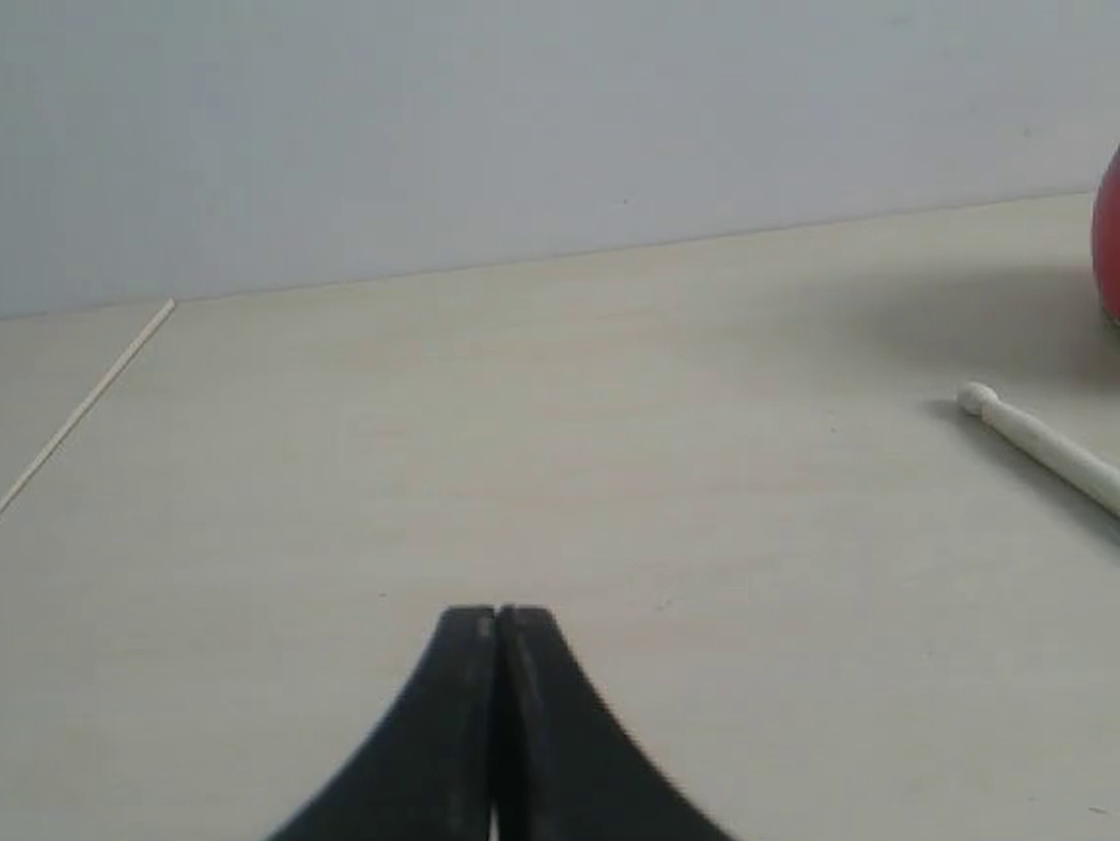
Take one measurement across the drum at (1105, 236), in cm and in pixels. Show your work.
Actual span: about 6.9 cm
Endpoints: (1105, 173), (1105, 314)
Apparent span = 314 - 173 = 141 px
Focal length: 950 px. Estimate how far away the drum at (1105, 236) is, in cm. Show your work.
Depth = focal length * actual span / apparent span = 950 * 6.9 / 141 = 46.5 cm
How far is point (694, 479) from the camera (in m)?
0.440
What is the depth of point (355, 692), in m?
0.367
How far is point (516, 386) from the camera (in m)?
0.537
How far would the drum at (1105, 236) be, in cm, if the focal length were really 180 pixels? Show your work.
Depth = focal length * actual span / apparent span = 180 * 6.9 / 141 = 8.8 cm
